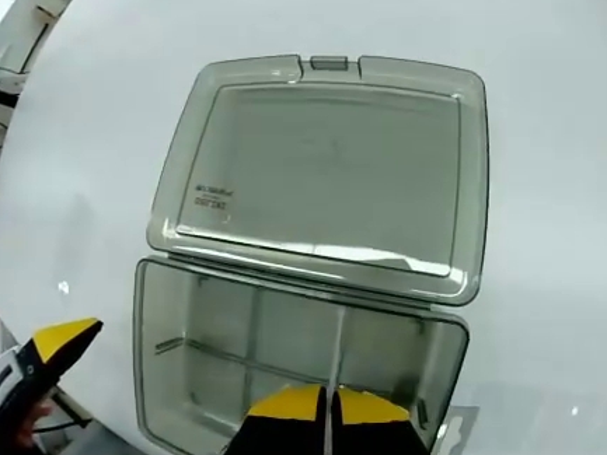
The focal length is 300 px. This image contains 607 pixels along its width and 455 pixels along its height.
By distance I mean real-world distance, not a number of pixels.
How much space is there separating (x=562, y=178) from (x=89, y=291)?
0.371 meters

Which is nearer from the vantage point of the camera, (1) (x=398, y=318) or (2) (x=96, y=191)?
(1) (x=398, y=318)

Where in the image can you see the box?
(439,349)

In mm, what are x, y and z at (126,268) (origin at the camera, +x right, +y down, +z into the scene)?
(-138, 28, 199)

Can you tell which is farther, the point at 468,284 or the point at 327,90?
the point at 327,90

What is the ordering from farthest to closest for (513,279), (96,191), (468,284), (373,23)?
(96,191), (373,23), (513,279), (468,284)

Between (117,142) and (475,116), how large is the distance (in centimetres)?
26.8

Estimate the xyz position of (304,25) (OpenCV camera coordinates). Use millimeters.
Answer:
(-2, -149, 182)

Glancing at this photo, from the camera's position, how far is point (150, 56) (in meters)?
0.224

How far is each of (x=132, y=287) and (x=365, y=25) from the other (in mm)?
253

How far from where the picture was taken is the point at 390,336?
14.4 cm

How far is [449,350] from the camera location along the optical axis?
0.102 meters

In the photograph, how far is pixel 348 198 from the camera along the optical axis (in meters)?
0.134

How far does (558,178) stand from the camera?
127mm

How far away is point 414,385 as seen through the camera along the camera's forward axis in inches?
5.40

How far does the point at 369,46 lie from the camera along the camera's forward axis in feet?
0.547

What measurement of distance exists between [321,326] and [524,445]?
16.3cm

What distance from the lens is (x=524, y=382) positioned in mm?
120
